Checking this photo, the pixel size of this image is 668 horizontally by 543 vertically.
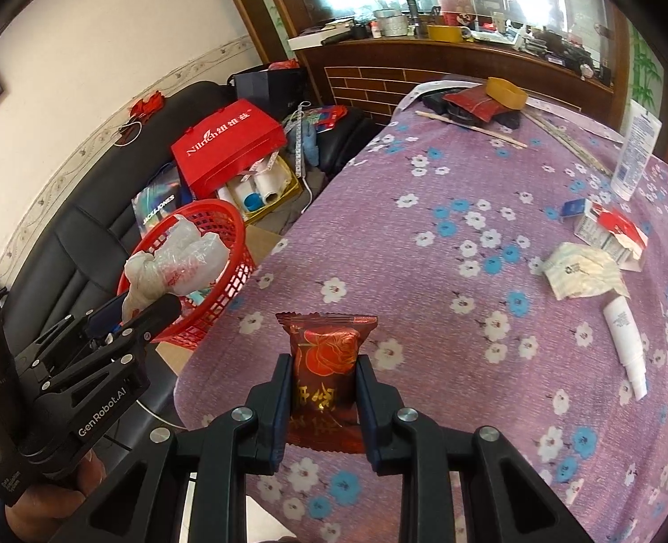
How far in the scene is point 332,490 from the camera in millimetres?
148

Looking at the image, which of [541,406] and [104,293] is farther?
[104,293]

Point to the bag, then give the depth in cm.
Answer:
(178,260), 15.1 cm

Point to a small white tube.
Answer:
(624, 339)

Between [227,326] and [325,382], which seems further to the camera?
[227,326]

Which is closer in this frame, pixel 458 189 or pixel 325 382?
pixel 325 382

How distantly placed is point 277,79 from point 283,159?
0.406 meters

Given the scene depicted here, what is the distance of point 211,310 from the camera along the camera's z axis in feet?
0.826

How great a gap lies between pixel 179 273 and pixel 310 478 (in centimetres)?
16.9

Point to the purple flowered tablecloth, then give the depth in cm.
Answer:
(413, 260), 25.2 cm

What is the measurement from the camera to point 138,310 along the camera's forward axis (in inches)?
5.71

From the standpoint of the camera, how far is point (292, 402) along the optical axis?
101mm

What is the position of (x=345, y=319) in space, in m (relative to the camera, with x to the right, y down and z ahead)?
(0.006, 0.023, 0.128)

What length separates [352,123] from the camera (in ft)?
3.020

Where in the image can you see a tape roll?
[505, 93]

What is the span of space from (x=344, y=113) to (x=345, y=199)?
31.10 inches

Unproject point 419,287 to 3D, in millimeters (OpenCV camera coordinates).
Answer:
(76, 14, 234)

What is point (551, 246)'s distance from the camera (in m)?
0.221

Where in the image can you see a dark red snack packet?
(326,348)

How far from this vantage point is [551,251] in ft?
0.715

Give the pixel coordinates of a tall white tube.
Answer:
(637, 147)

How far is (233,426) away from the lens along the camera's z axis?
2.56 inches

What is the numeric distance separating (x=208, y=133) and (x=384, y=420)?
40.74 inches
